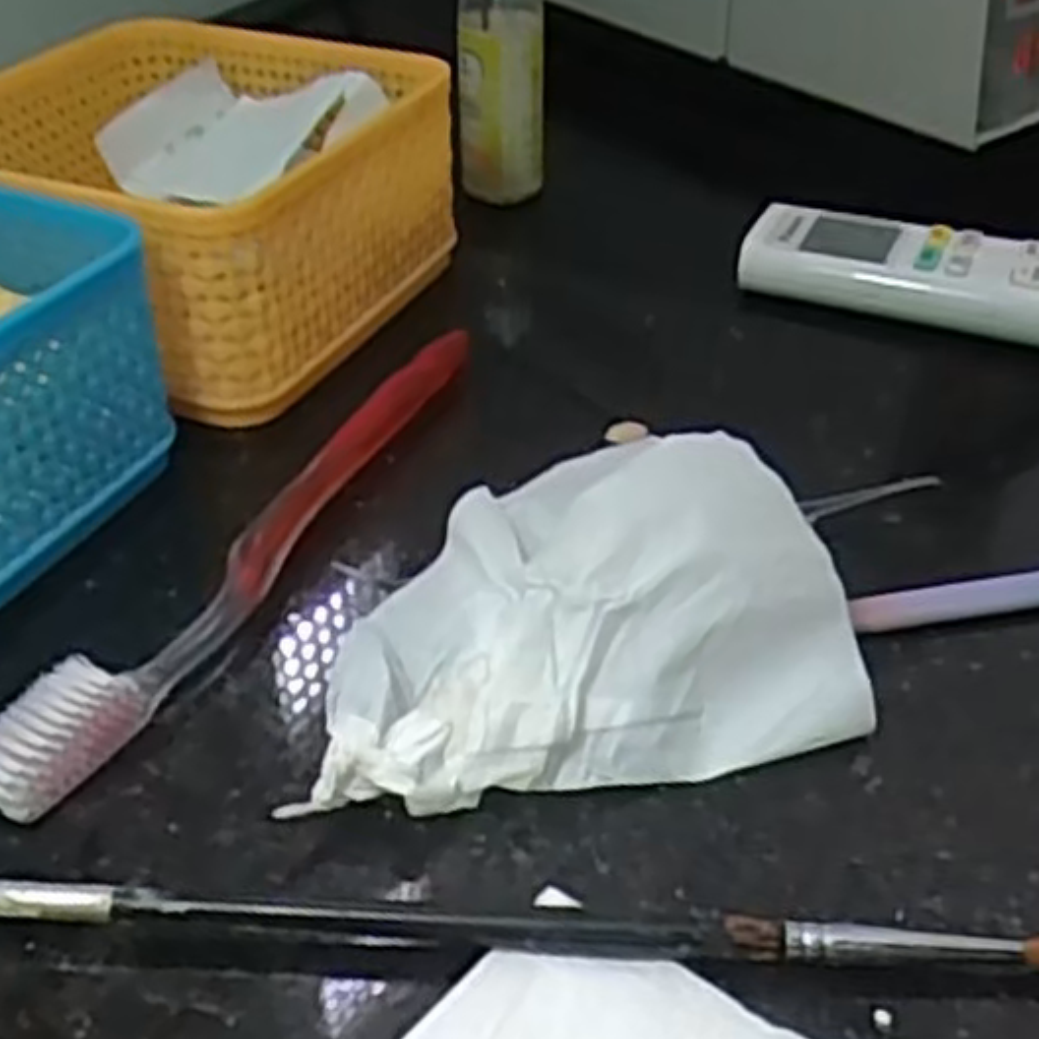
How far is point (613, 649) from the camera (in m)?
0.26
